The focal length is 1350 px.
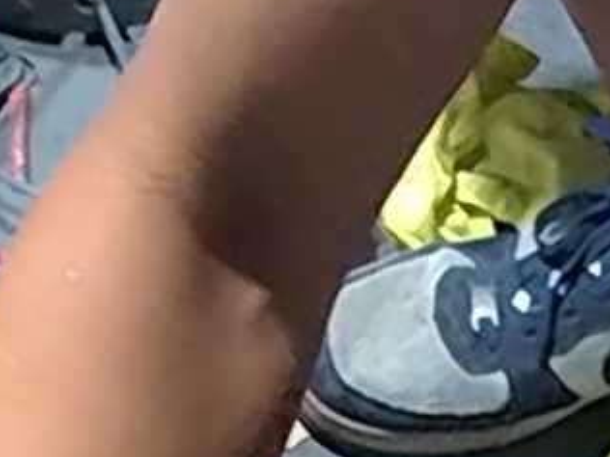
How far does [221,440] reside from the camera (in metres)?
0.313

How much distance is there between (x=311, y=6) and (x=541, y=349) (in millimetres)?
337

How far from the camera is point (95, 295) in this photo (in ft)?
0.987

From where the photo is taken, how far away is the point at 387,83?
0.295 metres

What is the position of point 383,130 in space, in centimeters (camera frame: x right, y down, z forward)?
(1.7, -2.2, 30.7)

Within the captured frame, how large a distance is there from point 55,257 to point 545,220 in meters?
0.350

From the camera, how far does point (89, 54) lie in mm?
737

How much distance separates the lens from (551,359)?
1.908 feet

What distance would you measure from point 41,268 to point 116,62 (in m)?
0.455

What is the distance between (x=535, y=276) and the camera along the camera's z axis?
0.599 metres

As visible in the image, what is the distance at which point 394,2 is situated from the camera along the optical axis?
0.271 m

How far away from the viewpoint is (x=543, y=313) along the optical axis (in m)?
0.581

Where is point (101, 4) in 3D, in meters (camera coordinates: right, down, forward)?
(-0.107, -0.117, 0.707)

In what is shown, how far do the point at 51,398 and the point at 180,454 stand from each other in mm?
32

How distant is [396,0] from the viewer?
0.886ft

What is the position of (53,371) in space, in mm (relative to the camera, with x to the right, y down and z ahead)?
(-56, 32, 297)
